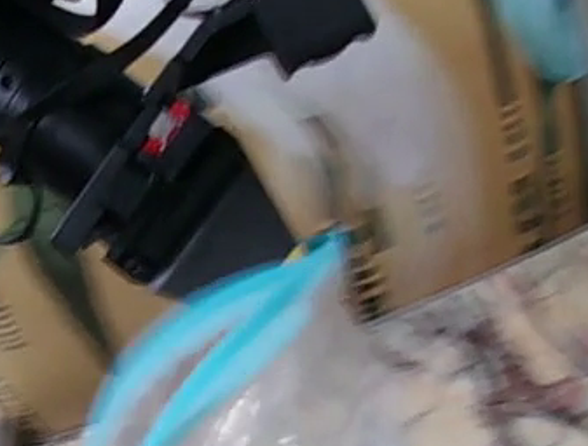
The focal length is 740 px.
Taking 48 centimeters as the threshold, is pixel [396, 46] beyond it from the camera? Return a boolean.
True
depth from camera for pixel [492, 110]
Approximately 67.2 centimeters.
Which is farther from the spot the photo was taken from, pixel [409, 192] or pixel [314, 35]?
Pixel [409, 192].
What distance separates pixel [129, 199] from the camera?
Approximately 24.9 centimeters.
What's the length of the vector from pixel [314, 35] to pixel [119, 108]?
Approximately 7.6 centimeters.
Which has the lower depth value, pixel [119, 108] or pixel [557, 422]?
Pixel [119, 108].
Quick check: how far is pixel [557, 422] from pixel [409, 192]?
Approximately 28.3 centimeters.
